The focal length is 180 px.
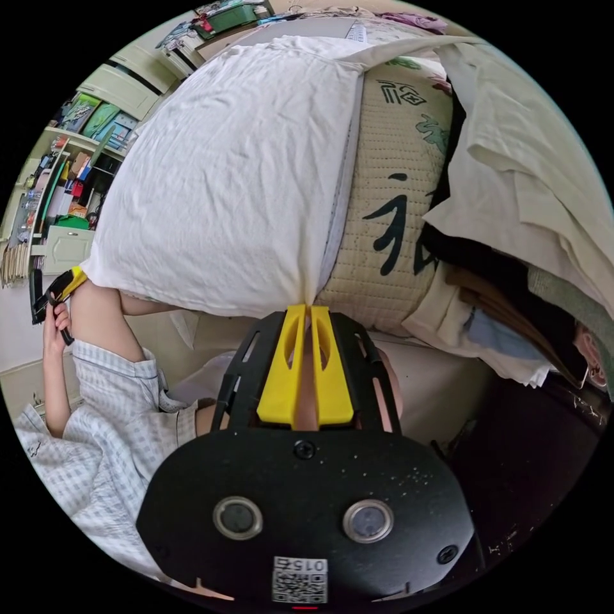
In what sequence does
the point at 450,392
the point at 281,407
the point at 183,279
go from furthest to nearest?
the point at 450,392
the point at 183,279
the point at 281,407

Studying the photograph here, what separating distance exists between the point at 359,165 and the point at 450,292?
17.1 cm

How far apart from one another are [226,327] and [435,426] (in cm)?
122.2

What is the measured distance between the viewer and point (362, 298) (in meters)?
0.190

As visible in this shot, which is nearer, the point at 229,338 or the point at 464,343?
the point at 464,343

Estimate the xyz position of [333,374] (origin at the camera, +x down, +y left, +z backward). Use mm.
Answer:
(27, -11, -74)

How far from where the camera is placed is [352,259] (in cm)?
17.3

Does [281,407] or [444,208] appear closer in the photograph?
[281,407]

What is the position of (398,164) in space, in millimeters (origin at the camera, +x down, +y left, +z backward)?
(-165, -103, -148)

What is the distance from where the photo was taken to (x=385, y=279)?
0.570ft

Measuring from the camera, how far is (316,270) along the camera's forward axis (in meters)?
0.164

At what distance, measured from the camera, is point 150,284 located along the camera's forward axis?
22.9 centimetres

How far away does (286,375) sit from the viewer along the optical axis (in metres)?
0.074

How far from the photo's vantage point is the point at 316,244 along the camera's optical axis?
6.20 inches

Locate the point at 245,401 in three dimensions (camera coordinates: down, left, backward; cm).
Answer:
(3.5, 2.4, -6.2)

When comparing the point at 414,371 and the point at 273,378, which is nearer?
the point at 273,378

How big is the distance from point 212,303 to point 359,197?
0.219 meters

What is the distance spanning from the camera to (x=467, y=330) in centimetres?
14.9

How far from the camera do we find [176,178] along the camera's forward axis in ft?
0.584

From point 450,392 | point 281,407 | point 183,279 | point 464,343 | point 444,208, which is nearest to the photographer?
point 281,407

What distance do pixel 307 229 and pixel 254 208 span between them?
0.203ft

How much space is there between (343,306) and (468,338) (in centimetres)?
15.0

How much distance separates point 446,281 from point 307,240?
0.144 metres
